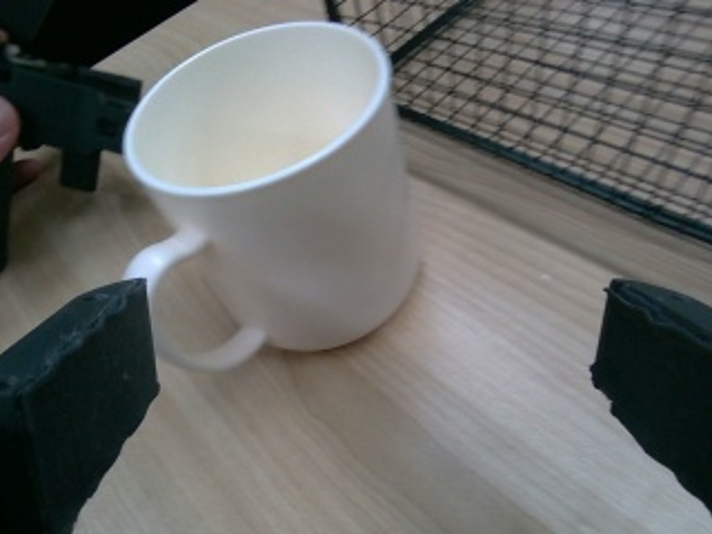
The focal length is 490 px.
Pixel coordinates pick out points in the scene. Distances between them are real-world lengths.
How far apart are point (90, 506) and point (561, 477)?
0.160 metres

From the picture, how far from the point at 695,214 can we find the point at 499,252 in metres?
0.074

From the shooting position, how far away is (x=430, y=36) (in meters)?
0.298

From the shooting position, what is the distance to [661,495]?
0.141 metres

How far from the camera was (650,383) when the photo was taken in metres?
0.079

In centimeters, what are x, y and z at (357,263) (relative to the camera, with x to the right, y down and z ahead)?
(0.0, -0.1, 15.6)

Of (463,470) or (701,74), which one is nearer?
(463,470)

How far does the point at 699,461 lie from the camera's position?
0.071 metres

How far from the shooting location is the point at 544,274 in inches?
7.49

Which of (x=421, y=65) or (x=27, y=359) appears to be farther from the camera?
(x=421, y=65)

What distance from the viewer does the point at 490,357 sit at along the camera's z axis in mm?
174

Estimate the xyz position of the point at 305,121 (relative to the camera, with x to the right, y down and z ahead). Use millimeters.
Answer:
(-19, -55, 182)

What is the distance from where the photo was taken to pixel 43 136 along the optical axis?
20.7cm

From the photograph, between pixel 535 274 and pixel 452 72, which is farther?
pixel 452 72

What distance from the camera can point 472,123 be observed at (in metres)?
0.246

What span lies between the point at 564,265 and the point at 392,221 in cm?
7.7

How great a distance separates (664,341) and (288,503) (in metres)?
0.125
